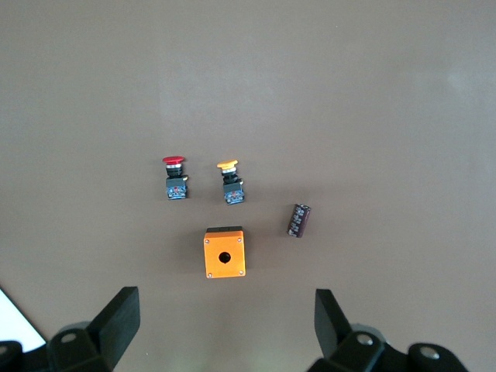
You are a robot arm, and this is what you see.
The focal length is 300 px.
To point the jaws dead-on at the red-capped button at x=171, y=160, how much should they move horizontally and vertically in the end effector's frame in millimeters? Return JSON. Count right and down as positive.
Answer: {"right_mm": -128, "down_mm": -63}
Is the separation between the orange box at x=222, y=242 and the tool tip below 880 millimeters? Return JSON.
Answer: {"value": true}
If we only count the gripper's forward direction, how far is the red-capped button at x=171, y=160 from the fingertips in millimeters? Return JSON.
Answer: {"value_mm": 392}
